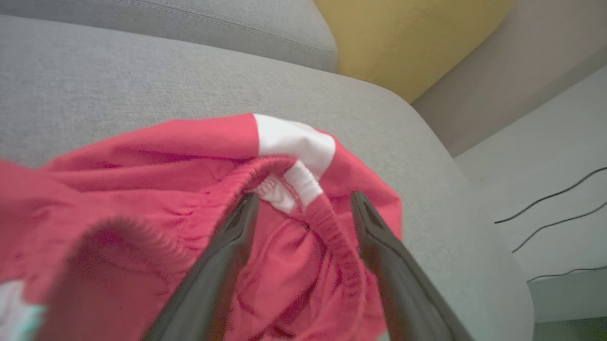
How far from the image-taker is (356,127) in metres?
0.31

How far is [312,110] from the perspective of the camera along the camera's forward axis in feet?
0.89

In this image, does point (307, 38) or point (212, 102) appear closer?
point (212, 102)

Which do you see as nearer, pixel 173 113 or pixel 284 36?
pixel 173 113

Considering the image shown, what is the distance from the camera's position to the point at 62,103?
0.13 meters

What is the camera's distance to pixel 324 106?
0.29m

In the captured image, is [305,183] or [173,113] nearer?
[305,183]

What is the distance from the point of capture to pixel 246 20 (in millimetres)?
384

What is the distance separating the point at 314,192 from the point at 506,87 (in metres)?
0.70

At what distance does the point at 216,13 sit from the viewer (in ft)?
1.14

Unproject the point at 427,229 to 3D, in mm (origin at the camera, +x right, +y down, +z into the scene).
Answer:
(151, 59, 280)

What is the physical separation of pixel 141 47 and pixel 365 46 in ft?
1.53

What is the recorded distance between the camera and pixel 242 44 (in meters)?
0.40

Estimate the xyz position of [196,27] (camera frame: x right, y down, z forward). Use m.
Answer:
(-0.160, -0.230, 0.339)

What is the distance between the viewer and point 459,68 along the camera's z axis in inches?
24.49

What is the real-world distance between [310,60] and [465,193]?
1.346 feet

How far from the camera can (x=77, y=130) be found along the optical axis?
0.414ft

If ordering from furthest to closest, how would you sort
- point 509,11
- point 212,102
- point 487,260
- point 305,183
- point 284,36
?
point 509,11
point 284,36
point 487,260
point 212,102
point 305,183

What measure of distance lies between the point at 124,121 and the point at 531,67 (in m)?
0.79

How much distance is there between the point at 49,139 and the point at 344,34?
55.4 cm

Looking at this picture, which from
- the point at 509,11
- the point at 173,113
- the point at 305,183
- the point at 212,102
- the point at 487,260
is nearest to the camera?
the point at 305,183

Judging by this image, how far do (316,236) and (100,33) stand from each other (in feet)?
0.76

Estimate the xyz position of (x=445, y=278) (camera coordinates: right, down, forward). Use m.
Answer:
(0.155, 0.108, 0.250)
